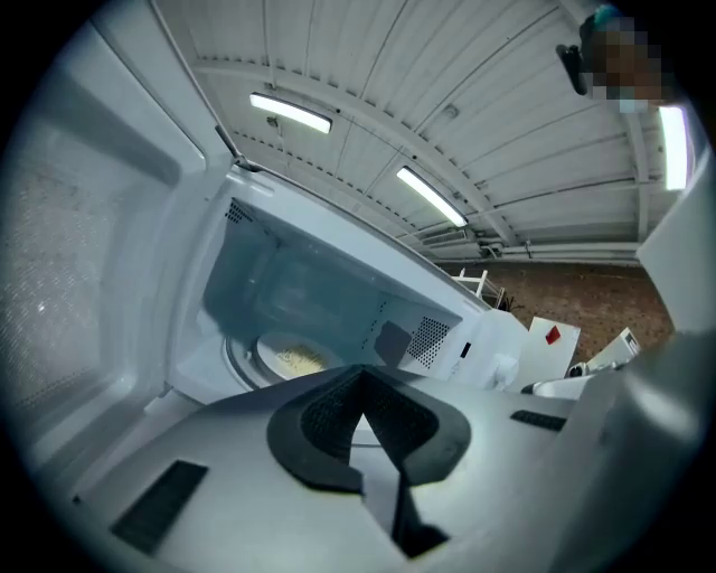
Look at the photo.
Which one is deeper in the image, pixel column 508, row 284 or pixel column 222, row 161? pixel column 508, row 284
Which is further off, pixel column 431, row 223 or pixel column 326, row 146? pixel column 431, row 223
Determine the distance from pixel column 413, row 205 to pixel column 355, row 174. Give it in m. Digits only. 1.17
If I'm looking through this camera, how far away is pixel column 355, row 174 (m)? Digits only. 2.67
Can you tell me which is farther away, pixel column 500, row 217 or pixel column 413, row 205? pixel column 413, row 205
